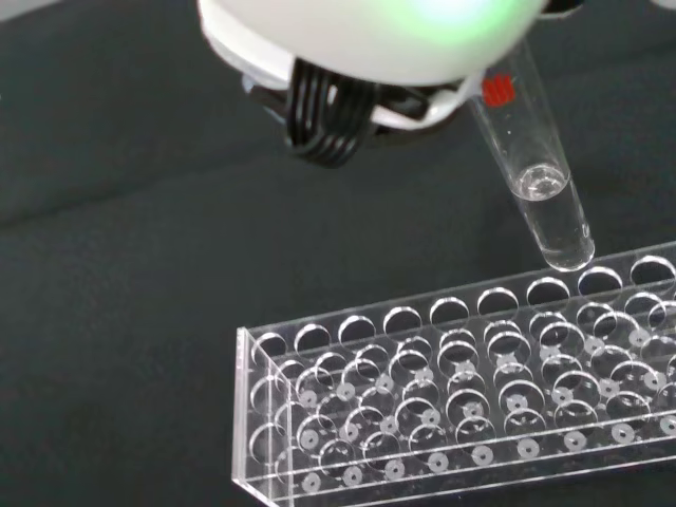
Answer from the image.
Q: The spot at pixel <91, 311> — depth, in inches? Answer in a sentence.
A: Seen from the camera, the spot at pixel <91, 311> lies at a depth of 18.9 inches.
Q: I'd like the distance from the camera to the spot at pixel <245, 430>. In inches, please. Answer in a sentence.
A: The distance between the camera and the spot at pixel <245, 430> comes out to 12.2 inches.
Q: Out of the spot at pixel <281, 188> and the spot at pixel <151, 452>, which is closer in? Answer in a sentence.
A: Measured from the camera, the closer of the spot at pixel <281, 188> and the spot at pixel <151, 452> is the spot at pixel <151, 452>.
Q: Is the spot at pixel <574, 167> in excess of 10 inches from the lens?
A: yes
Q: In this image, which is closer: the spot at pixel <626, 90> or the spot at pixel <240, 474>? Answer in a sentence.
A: Of the spot at pixel <626, 90> and the spot at pixel <240, 474>, the camera is closer to the spot at pixel <240, 474>.
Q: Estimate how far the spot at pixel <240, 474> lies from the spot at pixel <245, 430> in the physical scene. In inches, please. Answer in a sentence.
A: The segment joining the spot at pixel <245, 430> and the spot at pixel <240, 474> has a length of 0.8 inches.
